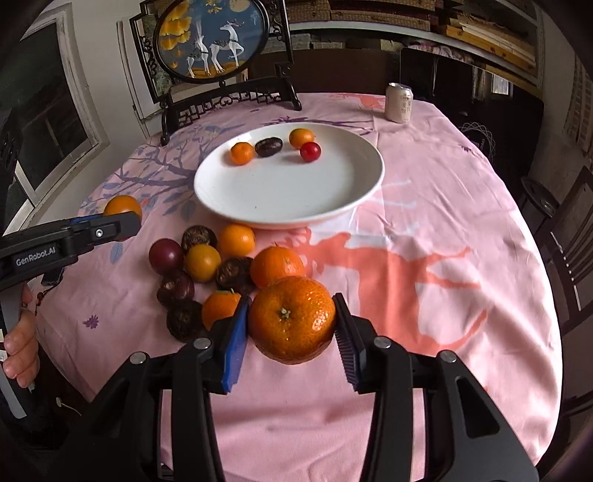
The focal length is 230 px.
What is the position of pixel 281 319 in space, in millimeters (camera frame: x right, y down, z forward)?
(-5, 34, 96)

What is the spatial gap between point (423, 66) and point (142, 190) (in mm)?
3829

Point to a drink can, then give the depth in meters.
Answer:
(398, 103), 0.400 meters

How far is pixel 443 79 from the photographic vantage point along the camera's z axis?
1.826 meters

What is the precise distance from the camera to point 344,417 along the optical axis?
124 millimetres

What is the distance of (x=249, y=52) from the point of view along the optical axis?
44.1 cm

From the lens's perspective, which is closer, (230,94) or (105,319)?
(105,319)

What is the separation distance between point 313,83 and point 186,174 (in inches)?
40.71

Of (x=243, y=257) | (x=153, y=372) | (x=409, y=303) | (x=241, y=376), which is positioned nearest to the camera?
(x=153, y=372)

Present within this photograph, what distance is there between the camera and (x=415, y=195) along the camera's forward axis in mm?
265

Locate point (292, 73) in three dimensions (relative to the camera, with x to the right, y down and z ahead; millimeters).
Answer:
(-7, -926, 1004)

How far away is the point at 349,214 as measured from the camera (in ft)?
0.842

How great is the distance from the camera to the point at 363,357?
2.73 inches

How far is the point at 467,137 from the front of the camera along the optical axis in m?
0.869

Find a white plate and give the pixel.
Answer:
[289,197]

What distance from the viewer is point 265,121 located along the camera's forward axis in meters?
0.476

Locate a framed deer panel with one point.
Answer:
[211, 41]

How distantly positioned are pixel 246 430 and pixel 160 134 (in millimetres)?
745

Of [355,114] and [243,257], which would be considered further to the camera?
[355,114]

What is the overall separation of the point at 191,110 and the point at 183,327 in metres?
0.608

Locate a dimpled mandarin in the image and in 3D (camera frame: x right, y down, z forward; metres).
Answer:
(292,319), at (-0.001, 0.033, 0.095)
